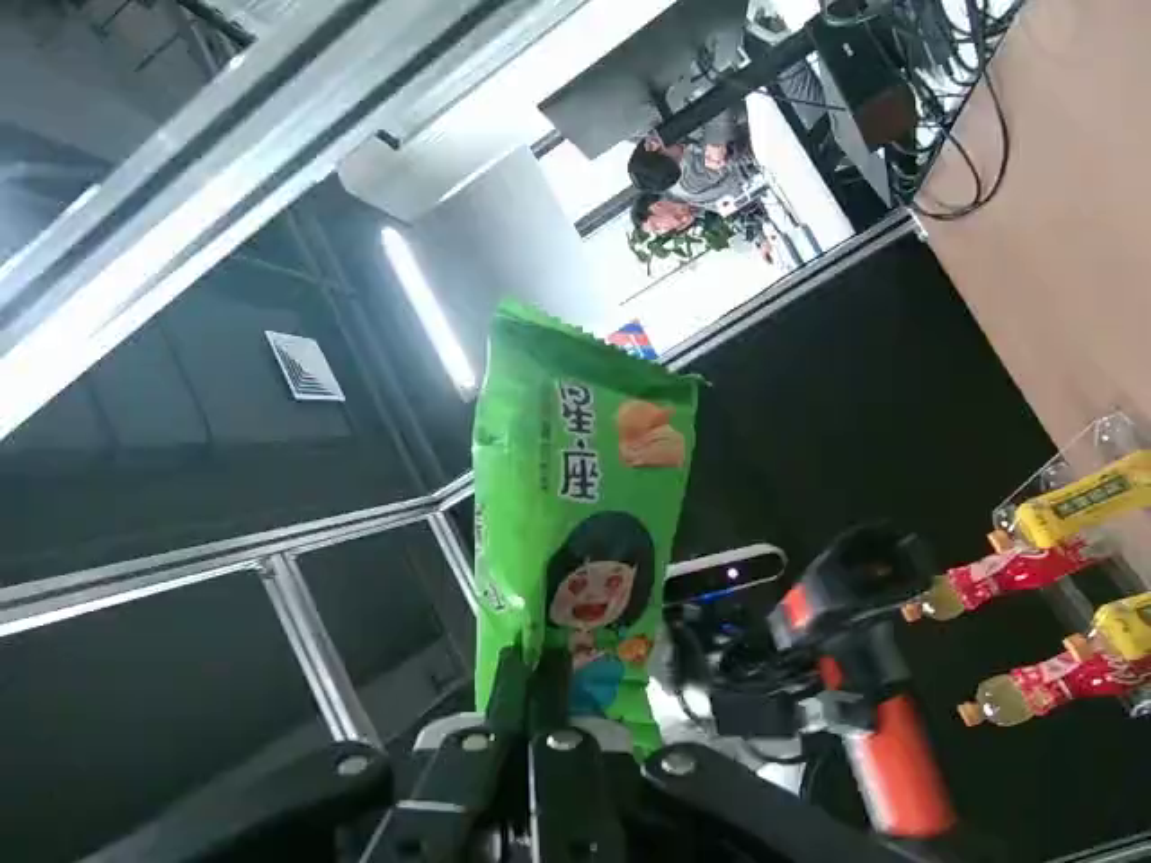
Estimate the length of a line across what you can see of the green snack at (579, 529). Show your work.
True size ≈ 4.2 cm
Edge pixels: (477, 518), (671, 540)
Size in the image = √((671 - 477)² + (540 - 518)²) = 195 px
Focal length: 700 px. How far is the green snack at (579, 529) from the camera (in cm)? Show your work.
Depth = focal length · true size / size in the image = 700 · 4.2 / 195 = 15.1 cm
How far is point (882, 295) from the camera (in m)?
1.290
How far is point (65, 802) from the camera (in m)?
2.201
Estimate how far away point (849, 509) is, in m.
1.308
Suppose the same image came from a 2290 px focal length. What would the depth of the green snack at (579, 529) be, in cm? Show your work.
Depth = focal length · true size / size in the image = 2290 · 4.2 / 195 = 49.3 cm
